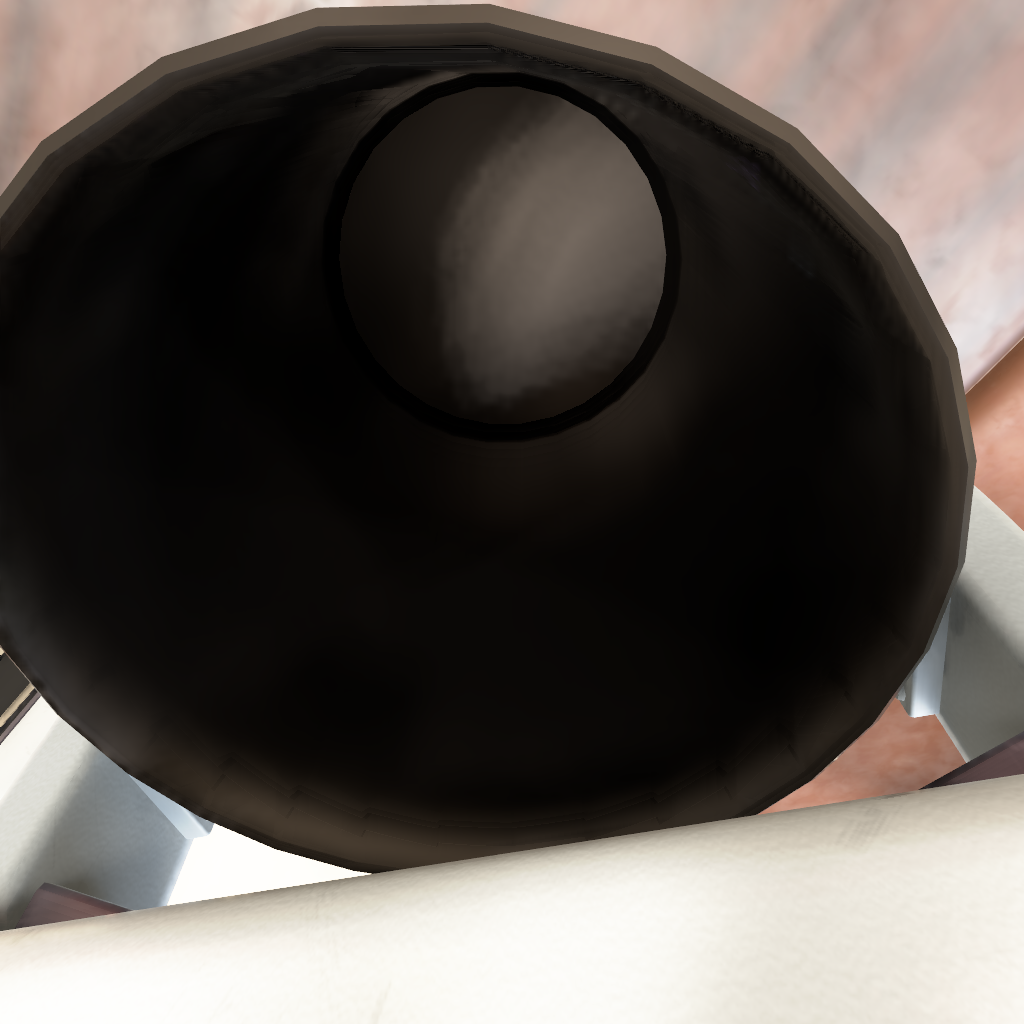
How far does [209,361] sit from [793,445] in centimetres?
9.4

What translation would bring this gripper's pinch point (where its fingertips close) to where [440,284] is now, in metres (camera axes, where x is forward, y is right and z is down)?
(0.041, -0.019, -0.048)

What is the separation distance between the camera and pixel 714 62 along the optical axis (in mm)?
308

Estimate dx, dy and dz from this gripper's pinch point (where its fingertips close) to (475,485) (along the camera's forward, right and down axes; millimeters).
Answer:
(36, -10, 5)

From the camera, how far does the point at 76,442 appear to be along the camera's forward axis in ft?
0.266

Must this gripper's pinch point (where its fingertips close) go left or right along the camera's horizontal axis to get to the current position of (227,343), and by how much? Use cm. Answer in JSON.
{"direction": "left", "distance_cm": 5.0}

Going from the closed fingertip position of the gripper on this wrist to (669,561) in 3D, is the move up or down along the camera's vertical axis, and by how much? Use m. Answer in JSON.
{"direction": "down", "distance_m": 0.021}

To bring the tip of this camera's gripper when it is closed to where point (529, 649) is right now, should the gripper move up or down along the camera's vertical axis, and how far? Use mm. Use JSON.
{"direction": "down", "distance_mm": 38}

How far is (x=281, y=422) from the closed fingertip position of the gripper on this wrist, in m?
0.048

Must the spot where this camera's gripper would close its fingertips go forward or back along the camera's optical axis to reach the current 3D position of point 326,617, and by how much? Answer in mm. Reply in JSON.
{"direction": "back", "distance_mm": 22}

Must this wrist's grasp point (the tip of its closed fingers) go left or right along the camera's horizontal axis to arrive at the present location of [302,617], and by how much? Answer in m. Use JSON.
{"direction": "left", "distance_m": 0.036}

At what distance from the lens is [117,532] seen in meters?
0.091

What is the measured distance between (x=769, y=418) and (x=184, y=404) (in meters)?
0.092

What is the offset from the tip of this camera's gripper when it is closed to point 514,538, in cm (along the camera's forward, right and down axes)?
(1.6, 0.0, 1.8)

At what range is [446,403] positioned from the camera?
205 millimetres

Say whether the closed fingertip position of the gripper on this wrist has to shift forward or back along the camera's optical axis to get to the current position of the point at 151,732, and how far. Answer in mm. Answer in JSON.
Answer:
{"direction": "back", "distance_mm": 58}

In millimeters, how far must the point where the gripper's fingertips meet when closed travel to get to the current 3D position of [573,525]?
25

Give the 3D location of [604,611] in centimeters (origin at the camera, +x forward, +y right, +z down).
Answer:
(13.1, 1.7, 1.9)

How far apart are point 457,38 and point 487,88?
13.6cm

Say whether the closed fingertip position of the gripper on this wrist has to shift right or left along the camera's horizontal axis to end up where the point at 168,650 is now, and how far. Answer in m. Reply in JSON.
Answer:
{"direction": "left", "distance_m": 0.046}
